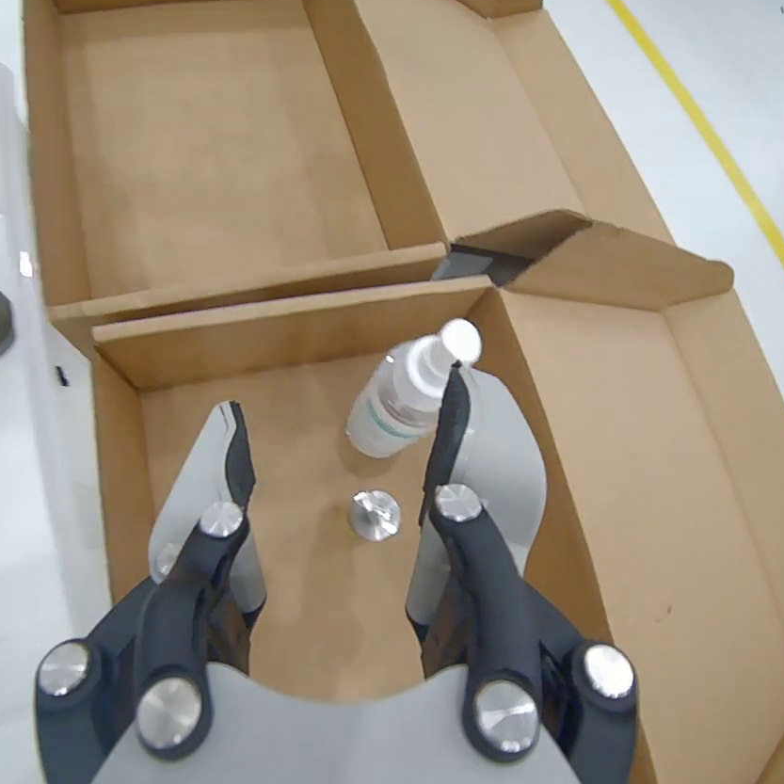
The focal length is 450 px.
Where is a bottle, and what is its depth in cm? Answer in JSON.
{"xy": [402, 396], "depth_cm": 18.7}
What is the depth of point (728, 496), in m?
0.320
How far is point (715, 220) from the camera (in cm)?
131.2
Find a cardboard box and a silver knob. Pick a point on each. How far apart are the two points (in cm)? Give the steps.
Cardboard box: at (647, 510), depth: about 25.4 cm
Silver knob: at (374, 514), depth: about 22.4 cm
Gap in the image plane: about 16.1 cm
Depth gap = 25.4 - 22.4 = 3.0 cm
Total distance = sqrt(gap in the image plane^2 + depth gap^2) = sqrt(16.1^2 + 3.0^2) = 16.4 cm
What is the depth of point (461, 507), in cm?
8.9
